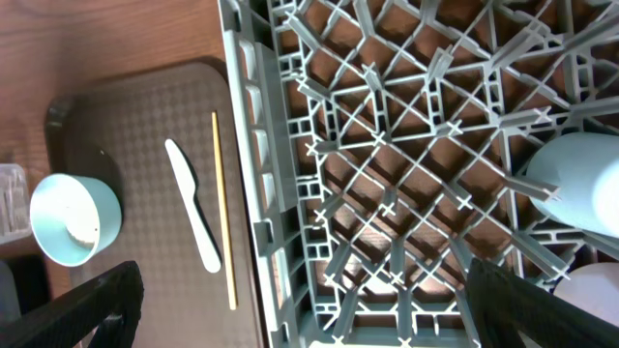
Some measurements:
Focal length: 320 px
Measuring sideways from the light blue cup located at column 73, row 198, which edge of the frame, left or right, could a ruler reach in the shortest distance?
left
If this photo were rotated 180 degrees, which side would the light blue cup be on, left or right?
right
